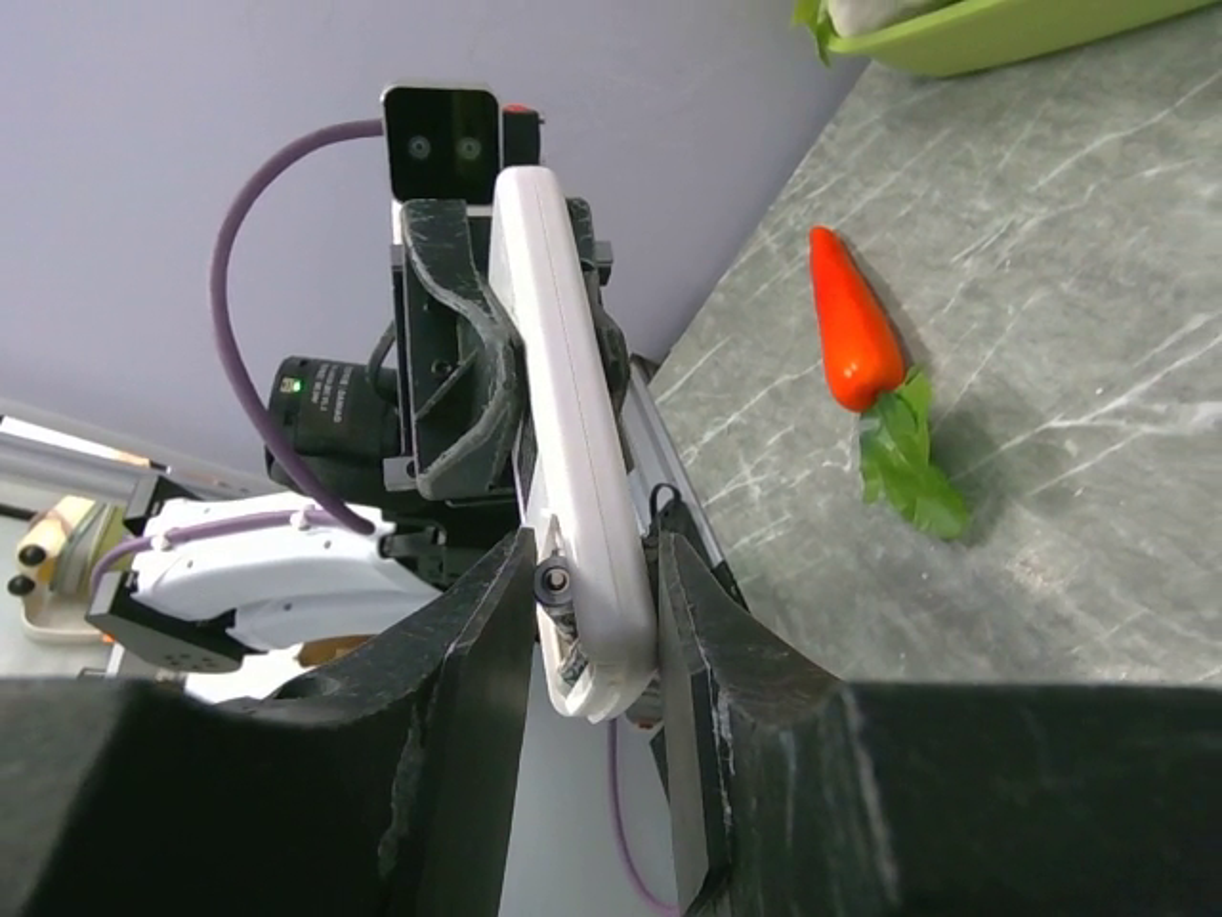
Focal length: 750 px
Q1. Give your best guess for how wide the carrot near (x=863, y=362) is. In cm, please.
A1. 4

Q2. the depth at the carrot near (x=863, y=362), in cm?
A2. 44

